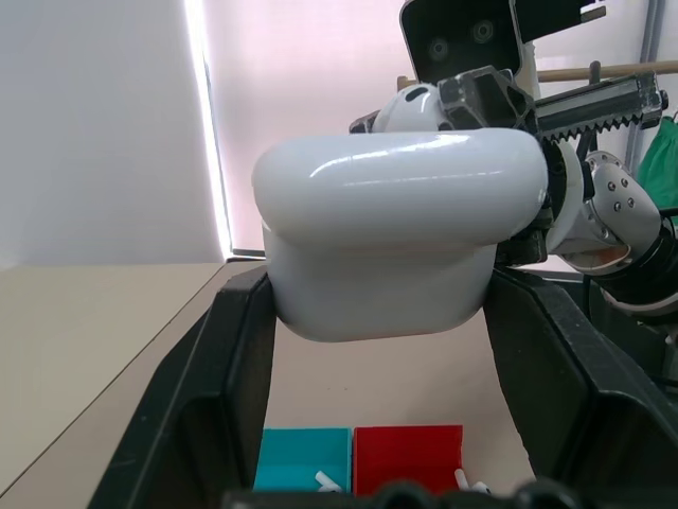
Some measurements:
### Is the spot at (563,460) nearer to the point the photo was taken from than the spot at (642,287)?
yep

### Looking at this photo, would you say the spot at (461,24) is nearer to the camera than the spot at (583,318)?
nope

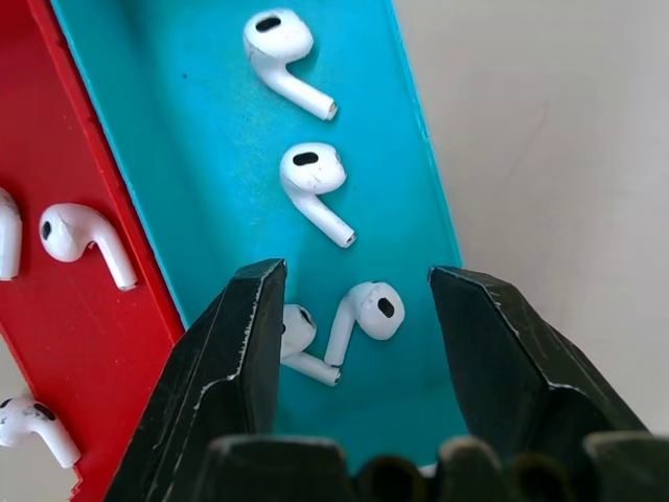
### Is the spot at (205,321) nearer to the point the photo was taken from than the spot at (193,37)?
yep

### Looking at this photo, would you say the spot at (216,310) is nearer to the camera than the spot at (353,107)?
yep

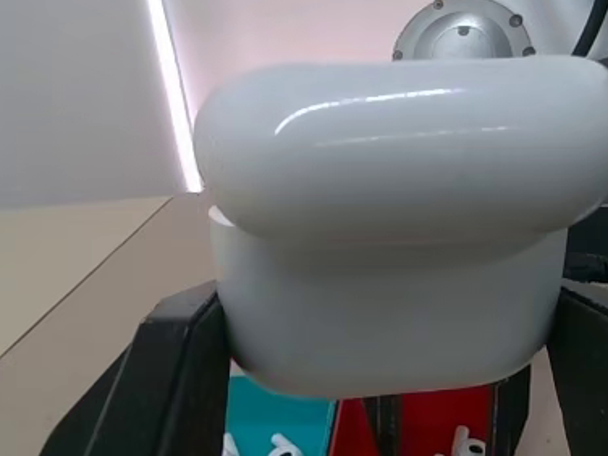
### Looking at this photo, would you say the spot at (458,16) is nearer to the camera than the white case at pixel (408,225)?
nope

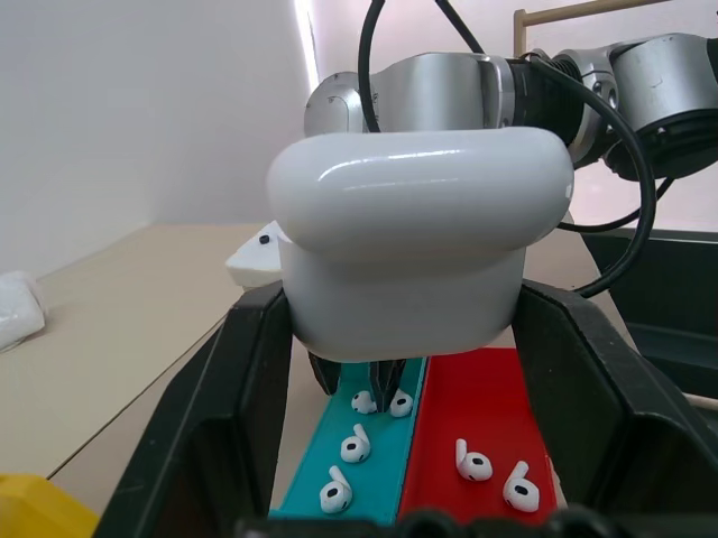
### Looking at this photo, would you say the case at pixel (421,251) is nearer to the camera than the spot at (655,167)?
yep

